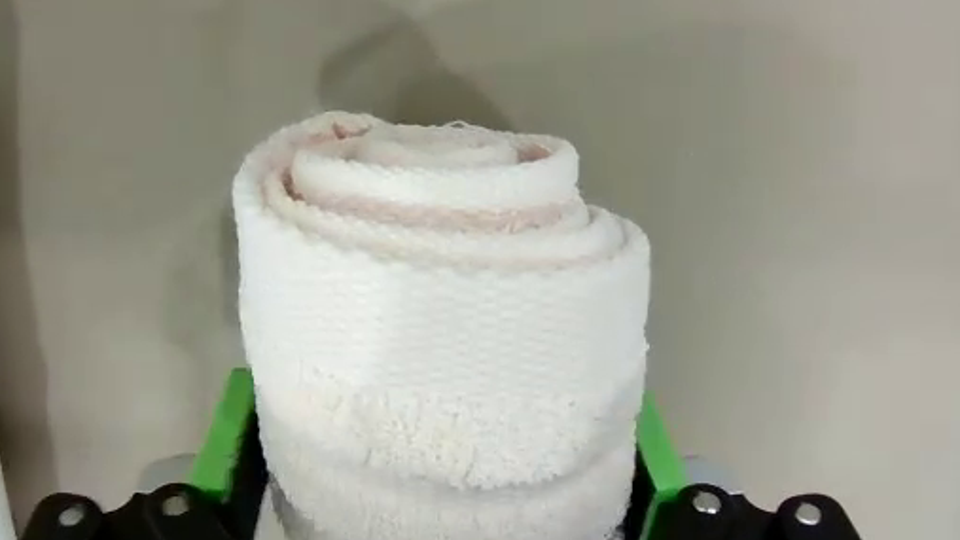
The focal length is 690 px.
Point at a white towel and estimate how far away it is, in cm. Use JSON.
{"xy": [442, 309], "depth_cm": 8.3}
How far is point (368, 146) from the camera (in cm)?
9.8
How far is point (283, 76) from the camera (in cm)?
14.7
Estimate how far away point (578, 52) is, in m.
0.147
